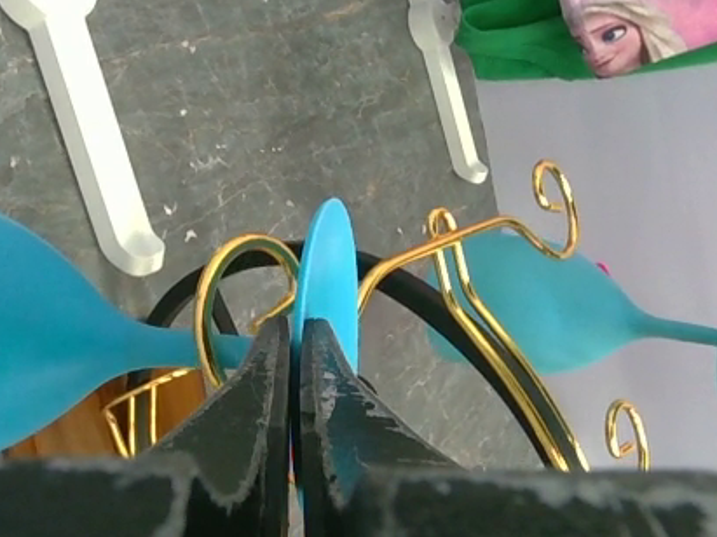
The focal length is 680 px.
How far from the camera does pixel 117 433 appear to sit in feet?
1.27

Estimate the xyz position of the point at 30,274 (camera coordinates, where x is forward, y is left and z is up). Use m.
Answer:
(0.161, 0.080, -0.002)

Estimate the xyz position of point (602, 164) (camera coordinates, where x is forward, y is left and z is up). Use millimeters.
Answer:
(825, -288, 124)

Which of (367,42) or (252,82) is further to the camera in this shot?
(367,42)

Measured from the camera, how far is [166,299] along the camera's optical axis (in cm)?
34.7

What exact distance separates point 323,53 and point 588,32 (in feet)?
0.78

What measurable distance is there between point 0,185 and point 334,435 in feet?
1.16

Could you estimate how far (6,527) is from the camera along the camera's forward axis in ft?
0.10

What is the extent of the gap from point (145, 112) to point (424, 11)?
1.311ft

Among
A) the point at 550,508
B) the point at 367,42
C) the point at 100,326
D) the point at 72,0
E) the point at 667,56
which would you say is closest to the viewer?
the point at 550,508

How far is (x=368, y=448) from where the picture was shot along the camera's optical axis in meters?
0.08

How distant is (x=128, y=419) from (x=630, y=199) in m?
0.65

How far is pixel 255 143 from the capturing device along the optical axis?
53.6 cm

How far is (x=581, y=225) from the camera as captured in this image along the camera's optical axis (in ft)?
2.81

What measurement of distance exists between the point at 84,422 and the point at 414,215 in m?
0.42

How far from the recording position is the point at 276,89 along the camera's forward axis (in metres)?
0.56

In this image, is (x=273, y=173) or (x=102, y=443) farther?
(x=273, y=173)

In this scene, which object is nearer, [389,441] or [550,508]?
[550,508]

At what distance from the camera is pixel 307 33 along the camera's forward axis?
0.60 metres

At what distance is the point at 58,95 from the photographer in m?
0.39

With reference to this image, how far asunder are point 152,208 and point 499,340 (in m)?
0.28

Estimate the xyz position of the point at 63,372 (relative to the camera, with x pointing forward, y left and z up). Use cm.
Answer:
(16.1, 7.1, -2.5)

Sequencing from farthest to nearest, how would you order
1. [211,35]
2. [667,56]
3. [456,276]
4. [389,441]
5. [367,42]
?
1. [367,42]
2. [667,56]
3. [211,35]
4. [456,276]
5. [389,441]
